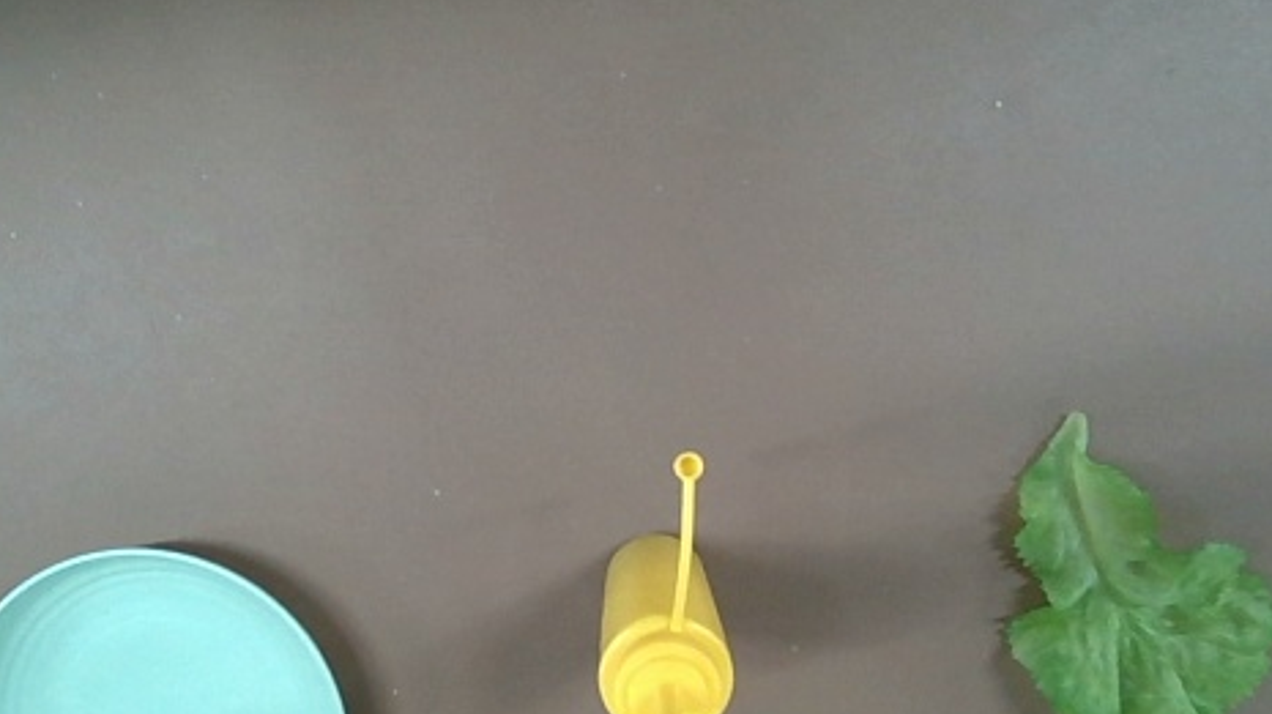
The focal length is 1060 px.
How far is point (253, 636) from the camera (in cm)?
52.1
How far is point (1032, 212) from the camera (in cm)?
48.8
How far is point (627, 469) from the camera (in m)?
0.511
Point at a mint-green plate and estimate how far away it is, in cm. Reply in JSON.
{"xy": [132, 660], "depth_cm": 52.7}
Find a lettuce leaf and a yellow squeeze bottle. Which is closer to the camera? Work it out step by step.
Lettuce leaf: pixel (1153, 638), depth: about 49.6 cm
Yellow squeeze bottle: pixel (666, 655), depth: about 36.8 cm
Compare the depths: 36.8 < 49.6
Answer: yellow squeeze bottle
